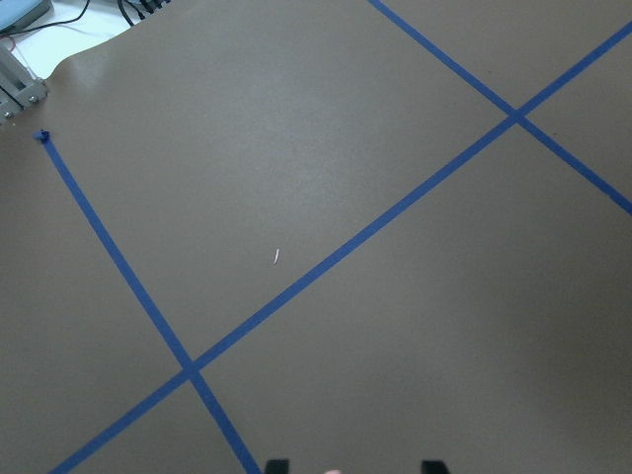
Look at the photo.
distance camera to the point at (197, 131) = 49.6 cm.
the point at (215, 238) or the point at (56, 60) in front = The point at (215, 238).
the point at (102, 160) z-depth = 49.7 cm.
